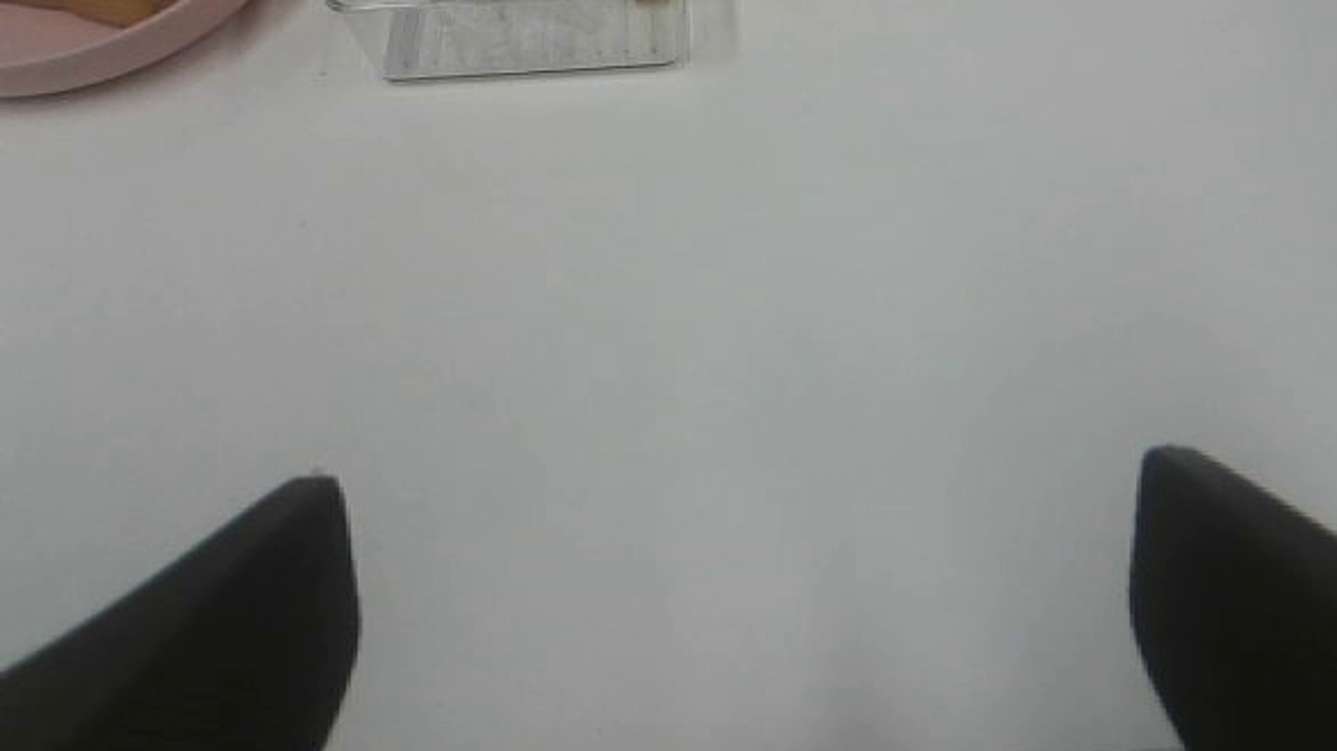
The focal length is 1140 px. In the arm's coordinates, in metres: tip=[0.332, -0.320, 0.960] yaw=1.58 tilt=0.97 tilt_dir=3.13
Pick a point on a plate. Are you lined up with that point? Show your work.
Plate: at (92, 60)
Going straight down, the gripper lands: below the image
Offset right in the image ≈ -0.223 m
Offset up in the image ≈ 0.258 m
Image right, in the arm's axes = (cos(yaw), sin(yaw)) = (cos(1.58), sin(1.58)) = (-0.009, 1.000)
Image up, in the arm's axes = (-sin(yaw), cos(yaw)) = (-1.000, -0.009)
Move = offset right × image right + offset up × image up = -0.223 × (-0.009, 1.000) + 0.258 × (-1.000, -0.009) = (-0.256, -0.225) m
Target = tip + move = (0.332, -0.320) + (-0.256, -0.225) = (0.076, -0.545) m
Distance to move = √((-0.256)² + (-0.225)²) = 0.341 m
Lined up (within 0.02 m)? 0.341 ≥ 0.02, so no
